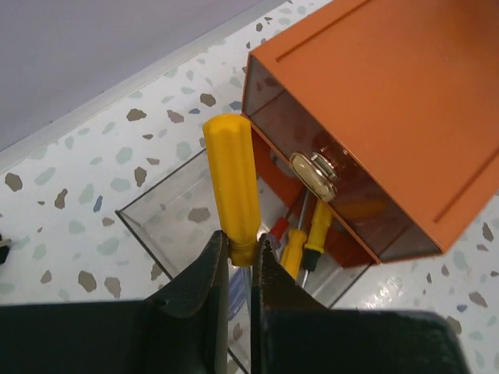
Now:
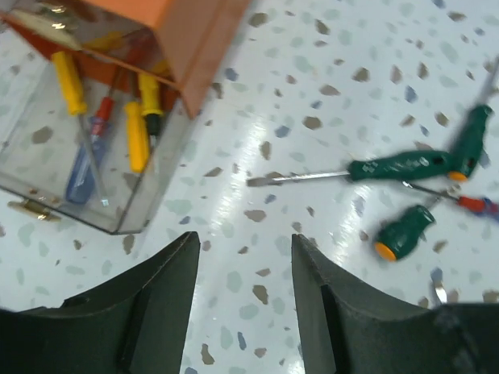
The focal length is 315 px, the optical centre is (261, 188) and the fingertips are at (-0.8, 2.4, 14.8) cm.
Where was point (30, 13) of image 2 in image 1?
[307, 159]
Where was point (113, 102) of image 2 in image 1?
[287, 225]
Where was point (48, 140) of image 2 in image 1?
[202, 222]
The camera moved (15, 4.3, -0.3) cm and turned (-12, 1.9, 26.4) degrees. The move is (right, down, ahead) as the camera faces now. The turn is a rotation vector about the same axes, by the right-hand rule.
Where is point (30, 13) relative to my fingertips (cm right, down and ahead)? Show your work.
Match in image 1: (307, 159)
Lens distortion: small
With the camera's turn undone = (307, 159) rotated by (12, -1.9, -26.4) degrees = (265, 77)
Disparity in x = 265 - 30 = 235 px
Pixels from centre = 265 - 261 = 4 px
Depth = (focal length * move right - pixels from centre * move ahead) / disparity = (315 * 15 - 4 * (-0.3)) / 235 = (4725 - (-1.2)) / 235 = 4726.2 / 235 = 20.1 cm
Right of the camera ≈ -14.9 cm
Down from the camera ≈ -11.3 cm
Offset = (right, down, depth) - fingertips = (-14.9, -11.3, 20.1) - (-0.8, 2.4, 14.8) = (-14.1, -13.7, 5.3) cm
Would the fingertips close on that exact spot? no
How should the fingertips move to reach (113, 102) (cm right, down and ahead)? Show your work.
Match in image 1: (287, 225)
Lens distortion: small
With the camera's turn undone = (287, 225) rotated by (12, -1.9, -26.4) degrees = (276, 148)
Disparity in x = 276 - 113 = 163 px
Pixels from centre = 276 - 261 = 15 px
Depth = (focal length * move right - pixels from centre * move ahead) / disparity = (315 * 15 - 15 * (-0.3)) / 163 = (4725 - (-4.5)) / 163 = 4729.5 / 163 = 29.0 cm
Right of the camera ≈ -13.8 cm
Down from the camera ≈ -8.0 cm
Offset = (right, down, depth) - fingertips = (-13.8, -8.0, 29.0) - (-0.8, 2.4, 14.8) = (-13.0, -10.4, 14.2) cm
Would the fingertips close on that exact spot? no
